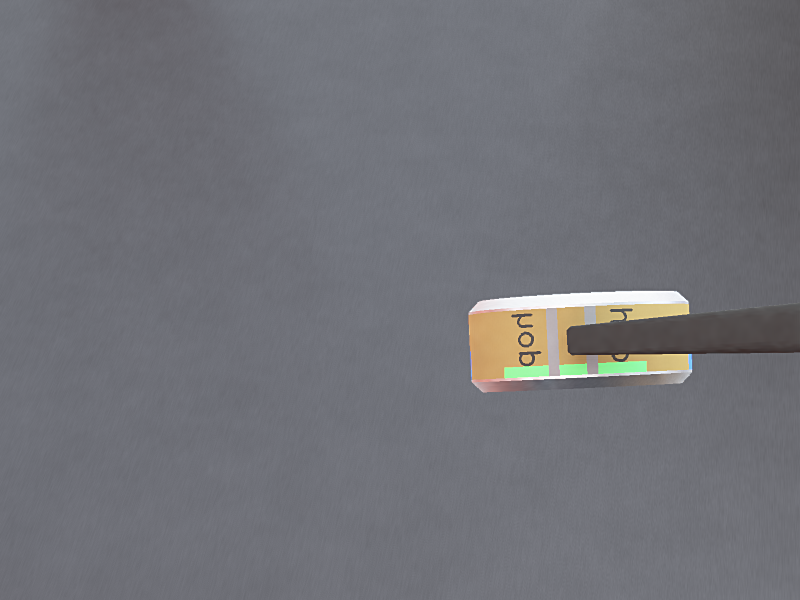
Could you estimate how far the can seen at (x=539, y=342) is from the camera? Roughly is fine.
0.7m

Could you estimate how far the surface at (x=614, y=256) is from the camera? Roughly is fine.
2.4m

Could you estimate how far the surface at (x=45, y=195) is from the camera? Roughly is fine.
2.5m

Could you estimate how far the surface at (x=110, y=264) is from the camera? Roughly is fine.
2.4m

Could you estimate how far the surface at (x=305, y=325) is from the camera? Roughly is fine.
2.3m

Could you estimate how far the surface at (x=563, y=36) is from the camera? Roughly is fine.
2.7m

